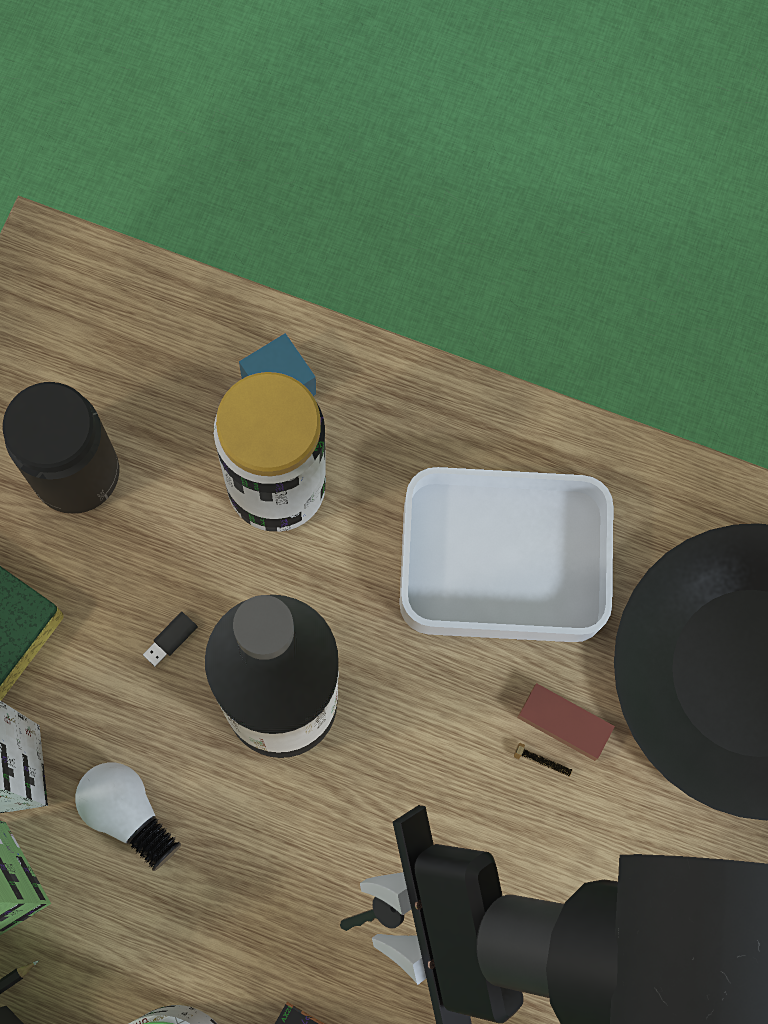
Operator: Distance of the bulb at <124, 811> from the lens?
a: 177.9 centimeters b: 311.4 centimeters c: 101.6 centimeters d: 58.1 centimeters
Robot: c: 101.6 centimeters
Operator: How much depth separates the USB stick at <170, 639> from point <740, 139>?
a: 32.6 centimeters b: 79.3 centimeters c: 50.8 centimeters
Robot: b: 79.3 centimeters
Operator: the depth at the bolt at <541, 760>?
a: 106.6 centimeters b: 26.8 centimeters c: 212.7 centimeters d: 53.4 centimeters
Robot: a: 106.6 centimeters
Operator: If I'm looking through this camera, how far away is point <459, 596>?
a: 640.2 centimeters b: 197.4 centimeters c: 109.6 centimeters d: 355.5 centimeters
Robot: c: 109.6 centimeters
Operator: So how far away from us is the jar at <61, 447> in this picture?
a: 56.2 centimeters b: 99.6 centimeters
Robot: b: 99.6 centimeters
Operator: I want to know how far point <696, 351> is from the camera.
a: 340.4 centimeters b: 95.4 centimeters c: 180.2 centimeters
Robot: c: 180.2 centimeters
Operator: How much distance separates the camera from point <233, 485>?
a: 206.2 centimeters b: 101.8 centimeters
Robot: b: 101.8 centimeters
